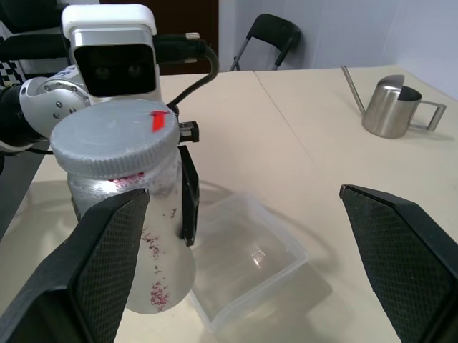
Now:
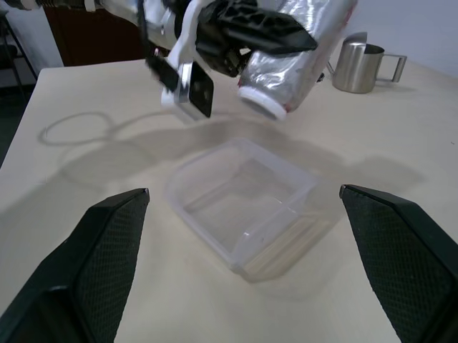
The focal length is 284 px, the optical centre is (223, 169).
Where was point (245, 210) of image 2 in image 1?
[236, 273]
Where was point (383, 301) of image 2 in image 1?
on the gripper
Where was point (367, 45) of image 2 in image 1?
[403, 89]
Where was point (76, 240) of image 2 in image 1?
on the gripper
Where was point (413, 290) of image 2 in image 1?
on the gripper
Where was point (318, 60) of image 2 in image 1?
moved
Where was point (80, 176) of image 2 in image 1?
hidden
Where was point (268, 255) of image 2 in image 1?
[247, 329]
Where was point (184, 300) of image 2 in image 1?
out of view
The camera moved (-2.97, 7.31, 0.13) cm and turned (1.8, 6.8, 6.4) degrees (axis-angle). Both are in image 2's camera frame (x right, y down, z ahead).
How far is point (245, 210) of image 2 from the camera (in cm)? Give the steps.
Same point in image 1: (236, 273)
Lens distortion: small
Without the rotation = (236, 273) rotated by (-1.8, -6.8, -6.4) degrees = (214, 283)
Shift in y = 283 − 210 = 73 px
Pixels from centre = 283 − 169 = 114 px
Depth = (focal length × move down − pixels from centre × move ahead) / shift = (284 × 7.31 − 114 × 0.13) / 73 = (2076.04 − 14.82) / 73 = 2061.22 / 73 = 28.2 cm
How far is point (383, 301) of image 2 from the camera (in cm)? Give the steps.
Same point in image 1: it moves with the camera, so can't triangulate
Depth by eye ≈ 7.6 cm
